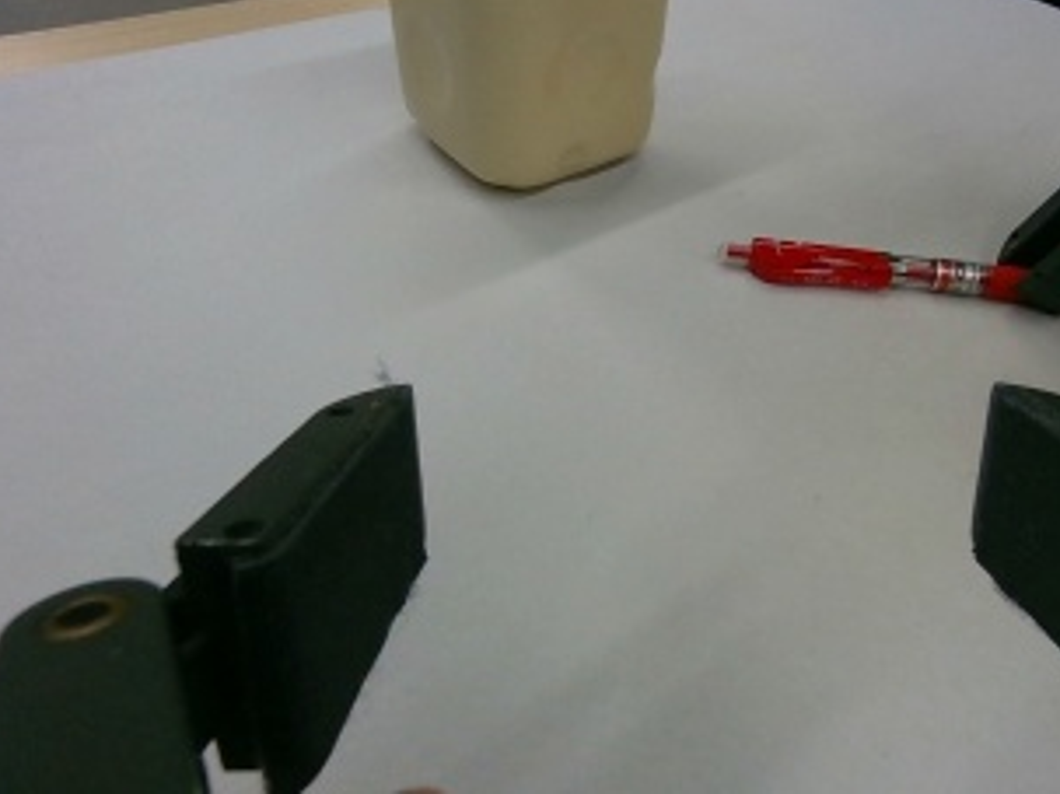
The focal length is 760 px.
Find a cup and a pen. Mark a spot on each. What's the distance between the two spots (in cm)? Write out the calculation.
Cup: at (533, 61), depth ≈ 25.1 cm
Pen: at (869, 267), depth ≈ 26.9 cm
Difference across the image ≈ 13.4 cm
Depth difference = 26.9 − 25.1 = 1.8 cm
Straight-line distance = √(difference across the image² + depth difference²) = √(13.4² + 1.8²) = 13.5 cm
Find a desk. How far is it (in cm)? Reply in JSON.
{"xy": [162, 271], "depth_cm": 24.5}
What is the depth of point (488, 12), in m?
0.241
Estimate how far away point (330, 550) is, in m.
0.073
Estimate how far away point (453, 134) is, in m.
0.285
